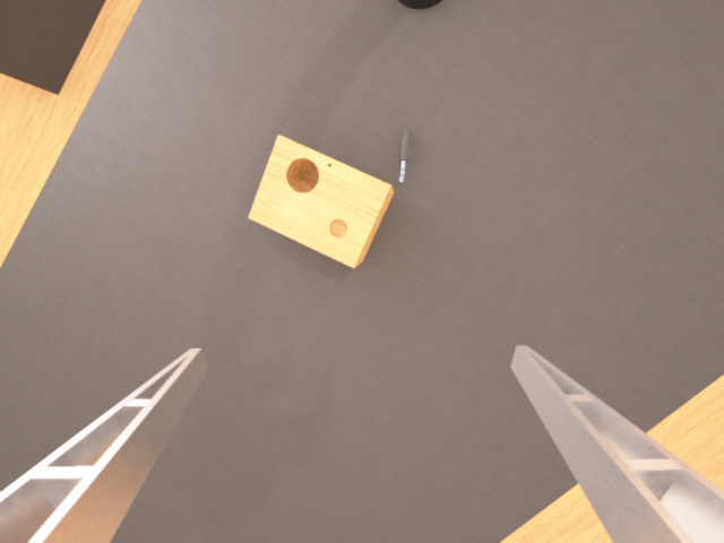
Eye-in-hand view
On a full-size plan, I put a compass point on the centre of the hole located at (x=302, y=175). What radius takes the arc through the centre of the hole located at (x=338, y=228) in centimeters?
7.7 centimeters
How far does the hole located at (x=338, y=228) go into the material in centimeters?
0.9 centimeters
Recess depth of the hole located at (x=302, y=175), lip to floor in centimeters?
4.9 centimeters
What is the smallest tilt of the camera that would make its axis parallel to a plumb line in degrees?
12°
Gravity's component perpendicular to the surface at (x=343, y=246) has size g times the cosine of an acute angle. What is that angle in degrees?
0°
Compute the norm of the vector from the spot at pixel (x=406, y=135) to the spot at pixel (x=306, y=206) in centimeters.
16.6 centimeters
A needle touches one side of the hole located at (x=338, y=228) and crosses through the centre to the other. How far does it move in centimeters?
2.2 centimeters
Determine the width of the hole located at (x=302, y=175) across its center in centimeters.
4.1 centimeters
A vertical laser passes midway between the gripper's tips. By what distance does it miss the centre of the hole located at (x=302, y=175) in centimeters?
15.1 centimeters
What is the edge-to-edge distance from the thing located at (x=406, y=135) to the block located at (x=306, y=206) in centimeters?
1.4 centimeters
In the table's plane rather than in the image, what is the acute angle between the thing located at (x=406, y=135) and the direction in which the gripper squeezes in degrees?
84°
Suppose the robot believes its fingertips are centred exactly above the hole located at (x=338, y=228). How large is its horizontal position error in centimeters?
7.9 centimeters
